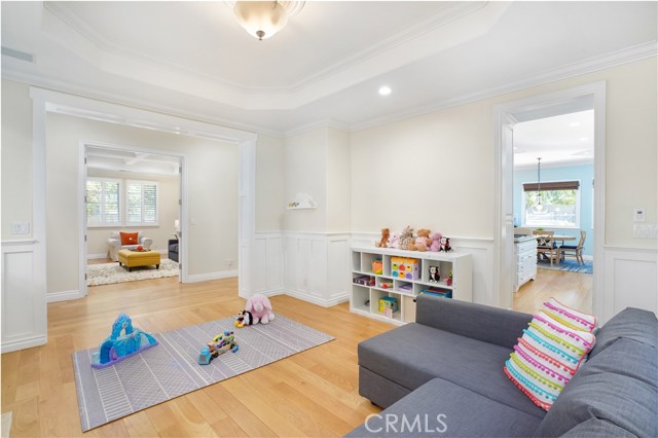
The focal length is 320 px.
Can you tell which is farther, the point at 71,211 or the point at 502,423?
the point at 71,211

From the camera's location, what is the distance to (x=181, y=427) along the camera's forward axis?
6.15ft

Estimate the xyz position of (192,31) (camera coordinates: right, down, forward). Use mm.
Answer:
(-1135, -1564, 2629)

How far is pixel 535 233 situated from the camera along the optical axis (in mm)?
7906

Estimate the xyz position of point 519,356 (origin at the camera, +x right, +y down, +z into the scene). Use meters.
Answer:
(0.96, 0.69, 1.59)

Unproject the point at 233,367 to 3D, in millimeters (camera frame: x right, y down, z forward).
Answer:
(-780, 1218, 2586)

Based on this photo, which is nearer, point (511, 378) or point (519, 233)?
point (511, 378)

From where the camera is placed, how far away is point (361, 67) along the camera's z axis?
3105 mm

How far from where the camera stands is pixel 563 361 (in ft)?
4.59

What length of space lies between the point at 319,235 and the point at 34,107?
3287 millimetres

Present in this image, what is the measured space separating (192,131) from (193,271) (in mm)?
2832

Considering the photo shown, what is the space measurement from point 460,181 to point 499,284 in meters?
1.16

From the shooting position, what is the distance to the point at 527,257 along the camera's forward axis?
5.53m

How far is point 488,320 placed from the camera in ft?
6.73

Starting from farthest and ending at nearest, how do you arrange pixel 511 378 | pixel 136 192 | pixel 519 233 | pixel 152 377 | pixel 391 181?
pixel 136 192 > pixel 519 233 > pixel 391 181 > pixel 152 377 > pixel 511 378

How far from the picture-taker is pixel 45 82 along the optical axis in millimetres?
3033

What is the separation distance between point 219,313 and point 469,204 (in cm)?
329

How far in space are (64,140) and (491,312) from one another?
5.98m

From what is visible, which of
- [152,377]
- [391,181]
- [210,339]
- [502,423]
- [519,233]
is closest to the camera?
[502,423]

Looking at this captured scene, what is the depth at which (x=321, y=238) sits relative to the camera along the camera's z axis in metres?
4.40

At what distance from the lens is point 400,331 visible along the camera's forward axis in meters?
2.19

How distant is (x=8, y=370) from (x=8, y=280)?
826mm

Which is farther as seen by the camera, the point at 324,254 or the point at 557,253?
the point at 557,253
